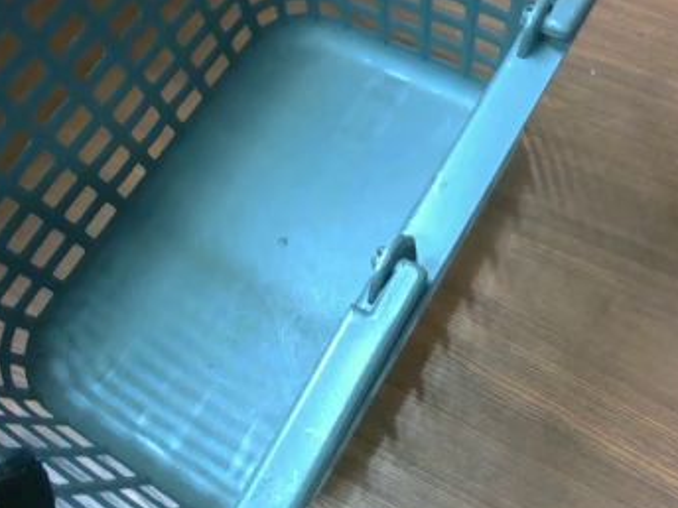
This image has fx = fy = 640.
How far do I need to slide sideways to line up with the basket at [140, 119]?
17.4cm left
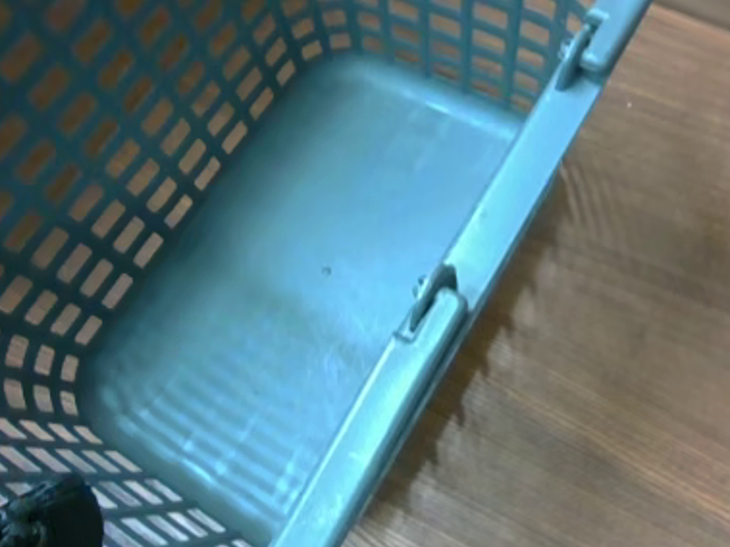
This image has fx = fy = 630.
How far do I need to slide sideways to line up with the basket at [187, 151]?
17.4cm left
